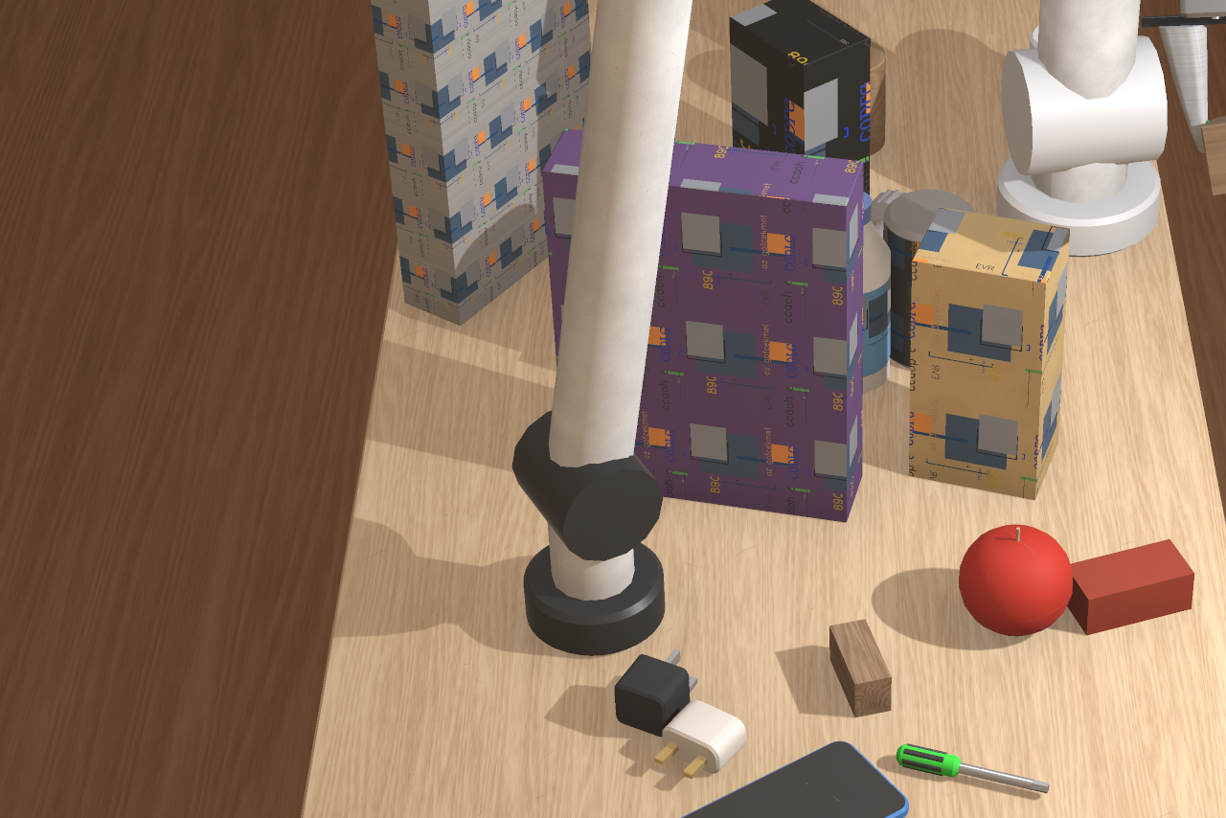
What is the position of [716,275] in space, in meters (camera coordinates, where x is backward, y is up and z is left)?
(-1.967, 0.088, -0.068)

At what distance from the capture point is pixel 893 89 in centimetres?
250.9

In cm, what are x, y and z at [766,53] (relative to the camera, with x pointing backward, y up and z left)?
(-228.1, 27.2, -11.7)

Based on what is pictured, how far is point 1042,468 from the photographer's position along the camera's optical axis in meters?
2.080

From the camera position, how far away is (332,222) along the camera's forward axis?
3.771 m

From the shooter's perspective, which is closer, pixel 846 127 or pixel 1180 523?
pixel 1180 523

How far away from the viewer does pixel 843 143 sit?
7.584 ft

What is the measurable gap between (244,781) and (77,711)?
215mm

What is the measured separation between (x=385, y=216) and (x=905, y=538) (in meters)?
1.823

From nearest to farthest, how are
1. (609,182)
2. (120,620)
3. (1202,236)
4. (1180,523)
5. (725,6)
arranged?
(609,182), (1180,523), (725,6), (120,620), (1202,236)

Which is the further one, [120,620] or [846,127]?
[120,620]

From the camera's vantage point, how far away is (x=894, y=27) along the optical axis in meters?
2.589

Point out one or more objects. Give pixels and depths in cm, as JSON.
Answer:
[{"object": "block", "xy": [860, 668], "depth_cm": 190.7}]

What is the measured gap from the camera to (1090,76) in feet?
7.311

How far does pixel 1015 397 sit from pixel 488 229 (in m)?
0.452

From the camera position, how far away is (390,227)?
3756 mm

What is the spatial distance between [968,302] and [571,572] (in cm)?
32.2

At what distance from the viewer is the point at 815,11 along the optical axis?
230.7 cm
